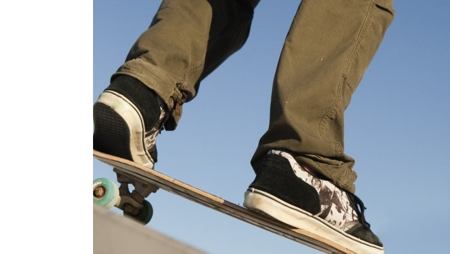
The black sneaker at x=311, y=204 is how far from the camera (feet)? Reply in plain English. The black sneaker at x=311, y=204 appears at a camera distance of 4.6 ft.
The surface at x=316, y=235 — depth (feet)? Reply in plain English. From where the picture was taken, the surface at x=316, y=235 is about 4.7 ft away.
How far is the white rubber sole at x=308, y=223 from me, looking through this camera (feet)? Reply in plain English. The scene depth at the white rubber sole at x=308, y=223 is 4.6 ft.
